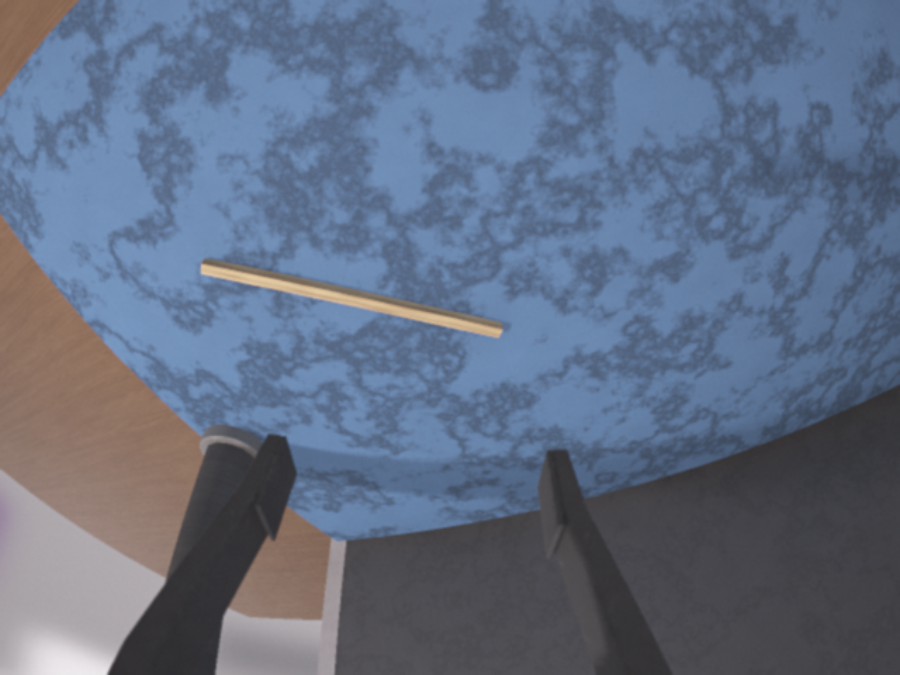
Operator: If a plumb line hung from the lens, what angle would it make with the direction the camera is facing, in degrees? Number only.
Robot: 42
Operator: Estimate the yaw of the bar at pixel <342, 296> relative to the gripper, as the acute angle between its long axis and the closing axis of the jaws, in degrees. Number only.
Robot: 16
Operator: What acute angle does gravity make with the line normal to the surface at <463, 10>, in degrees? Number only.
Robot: 0
